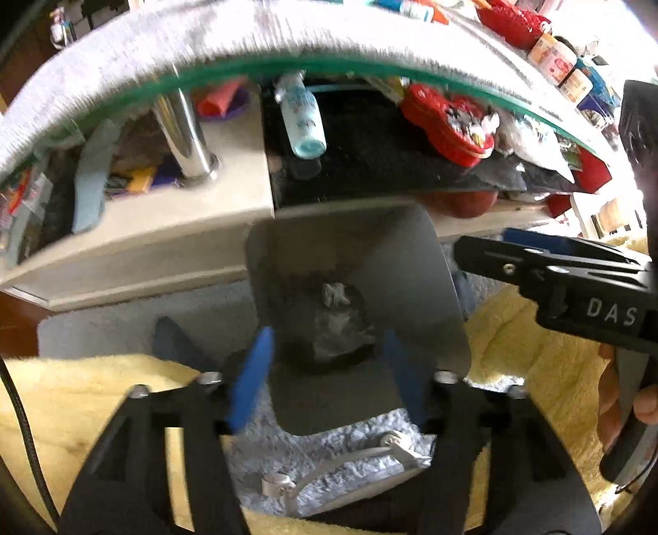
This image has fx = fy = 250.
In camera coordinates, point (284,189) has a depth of 0.256 meters.
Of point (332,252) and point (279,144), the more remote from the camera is point (279,144).
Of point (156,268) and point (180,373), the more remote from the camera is point (156,268).
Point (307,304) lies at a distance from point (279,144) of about 0.191 meters.
